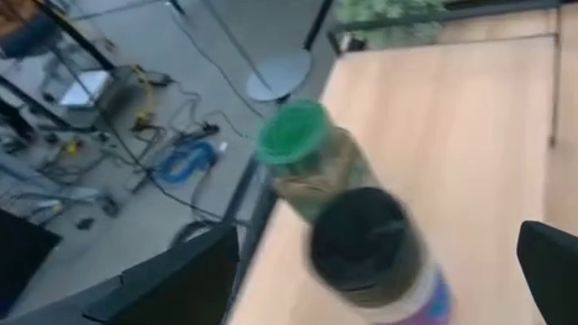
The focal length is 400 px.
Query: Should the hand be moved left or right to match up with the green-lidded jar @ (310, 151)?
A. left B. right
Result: A.
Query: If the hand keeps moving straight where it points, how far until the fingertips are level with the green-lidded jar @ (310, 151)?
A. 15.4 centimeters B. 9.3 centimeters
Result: B.
